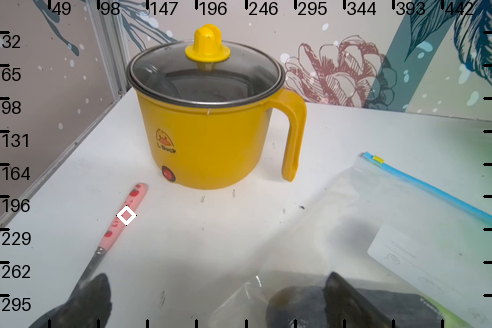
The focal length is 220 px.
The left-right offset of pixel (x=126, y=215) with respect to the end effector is 3.9 inches to the left.
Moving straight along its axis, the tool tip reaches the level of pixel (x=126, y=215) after 4.8 inches.
